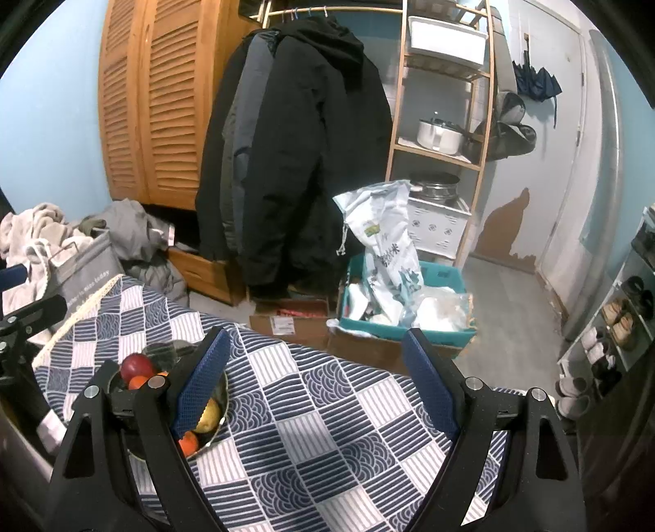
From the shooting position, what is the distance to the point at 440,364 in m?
0.081

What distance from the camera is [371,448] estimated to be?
1.034 feet

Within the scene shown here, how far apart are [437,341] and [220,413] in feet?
1.623

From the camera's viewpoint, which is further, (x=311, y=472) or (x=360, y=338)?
(x=360, y=338)

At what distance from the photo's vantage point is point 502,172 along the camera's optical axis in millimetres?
1152

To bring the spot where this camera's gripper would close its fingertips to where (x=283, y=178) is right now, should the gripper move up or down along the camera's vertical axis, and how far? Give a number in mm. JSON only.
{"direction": "up", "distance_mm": 233}

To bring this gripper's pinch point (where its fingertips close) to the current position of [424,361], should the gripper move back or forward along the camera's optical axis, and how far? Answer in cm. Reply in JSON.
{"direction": "back", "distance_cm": 4.4}

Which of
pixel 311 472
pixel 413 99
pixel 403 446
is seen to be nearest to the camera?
pixel 311 472

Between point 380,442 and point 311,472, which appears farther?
point 380,442

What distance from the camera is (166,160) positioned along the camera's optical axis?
72.3 centimetres

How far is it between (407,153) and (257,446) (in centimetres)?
101.4

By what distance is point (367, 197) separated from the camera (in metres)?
0.543

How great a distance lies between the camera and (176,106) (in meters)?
0.597

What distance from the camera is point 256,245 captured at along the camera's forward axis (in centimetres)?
62.8

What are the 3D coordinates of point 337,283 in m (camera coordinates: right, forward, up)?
(0.062, 0.741, -0.055)

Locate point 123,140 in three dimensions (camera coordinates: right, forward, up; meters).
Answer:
(-0.807, 0.725, 0.516)

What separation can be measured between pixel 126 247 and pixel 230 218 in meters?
0.464

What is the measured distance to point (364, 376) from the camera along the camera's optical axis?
404 millimetres

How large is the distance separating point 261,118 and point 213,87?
0.230 m

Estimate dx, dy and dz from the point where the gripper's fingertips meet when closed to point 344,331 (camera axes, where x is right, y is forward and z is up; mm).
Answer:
(64, 443, -118)

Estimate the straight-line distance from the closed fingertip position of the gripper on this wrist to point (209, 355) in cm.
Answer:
6.0

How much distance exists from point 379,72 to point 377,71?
0.266ft

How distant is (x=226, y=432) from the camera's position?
30.6 centimetres

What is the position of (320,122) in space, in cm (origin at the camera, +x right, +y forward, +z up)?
(0.8, 53.8, 33.9)

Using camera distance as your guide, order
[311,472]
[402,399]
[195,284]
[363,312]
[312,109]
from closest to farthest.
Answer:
[311,472], [402,399], [312,109], [363,312], [195,284]

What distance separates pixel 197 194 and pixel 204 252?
18.3cm

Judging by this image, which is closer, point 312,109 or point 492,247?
point 312,109
